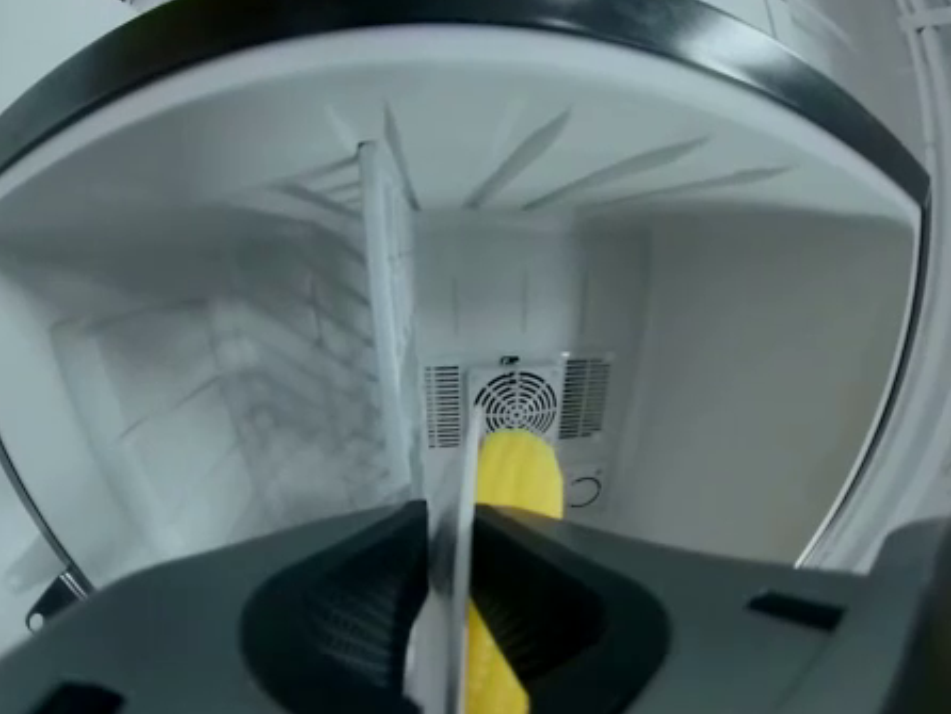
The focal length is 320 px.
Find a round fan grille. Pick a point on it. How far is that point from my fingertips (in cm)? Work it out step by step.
Where the fingertips would meet: pixel (482, 493), depth ~ 11.0 cm
Round fan grille: pixel (514, 401), depth ~ 28.8 cm
Ahead = object depth - fingertip depth = 28.8 - 11.0 = 17.8 cm
Right of the fingertips ~ 4.2 cm
Down from the fingertips ~ -0.2 cm
Straight-line distance = sqrt(ahead**2 + right**2 + down**2) = sqrt(17.8**2 + 4.2**2 + (-0.2)**2) = 18.3 cm
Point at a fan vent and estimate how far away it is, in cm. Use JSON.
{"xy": [585, 376], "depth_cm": 29.6}
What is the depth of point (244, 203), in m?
0.12
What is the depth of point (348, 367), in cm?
27.6
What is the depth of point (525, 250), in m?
0.26
